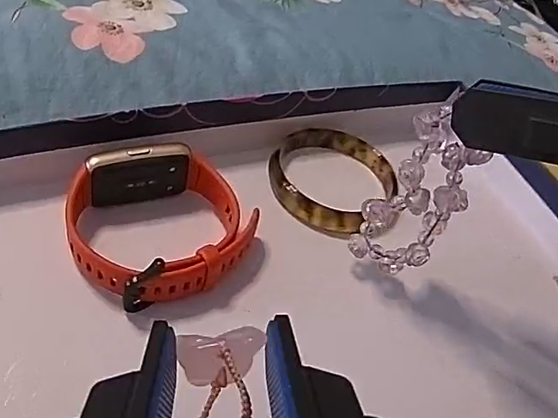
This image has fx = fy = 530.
If this photo were flipped left to right, which half would the orange watch appear in, left or right?
right
Which side of centre, right or left, is the only one the orange watch is absent from?
right
